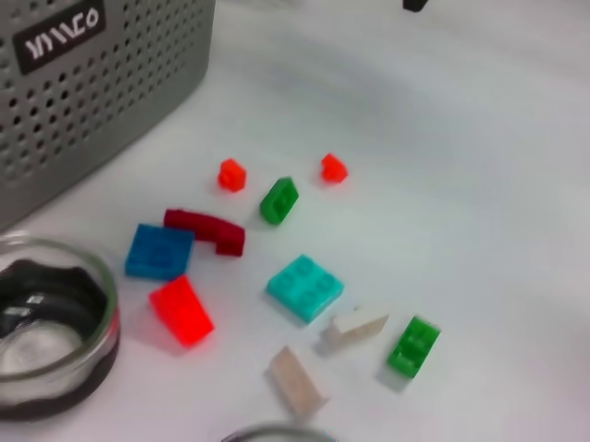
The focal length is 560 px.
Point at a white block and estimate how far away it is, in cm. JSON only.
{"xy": [304, 398], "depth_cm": 26.6}
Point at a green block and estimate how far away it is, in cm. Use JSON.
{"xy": [410, 352], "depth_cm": 29.2}
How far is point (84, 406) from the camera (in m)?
0.25
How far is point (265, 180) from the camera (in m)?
0.38
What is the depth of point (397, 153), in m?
0.43
